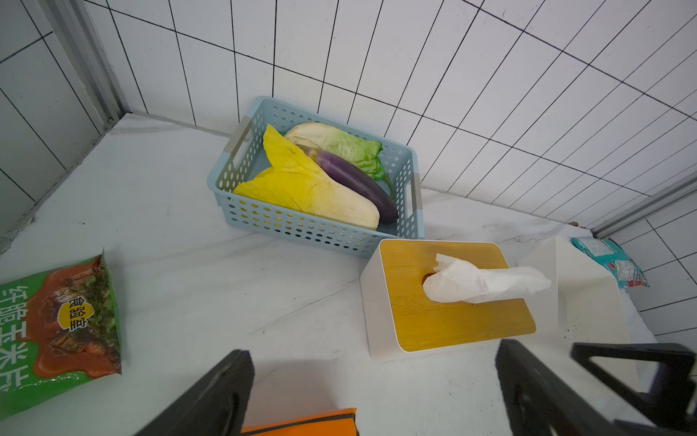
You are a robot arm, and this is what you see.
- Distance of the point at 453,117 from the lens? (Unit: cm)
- The camera is 45.2 cm from the point at 453,117.
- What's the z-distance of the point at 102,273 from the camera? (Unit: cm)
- It's about 26.1 cm away.
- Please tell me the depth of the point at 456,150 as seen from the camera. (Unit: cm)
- 50.6 cm, roughly.
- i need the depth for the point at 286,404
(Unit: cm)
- Somewhere near 27.0 cm.
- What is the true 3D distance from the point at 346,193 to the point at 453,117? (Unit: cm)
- That's roughly 25.9 cm.
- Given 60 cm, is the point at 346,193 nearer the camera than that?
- Yes.
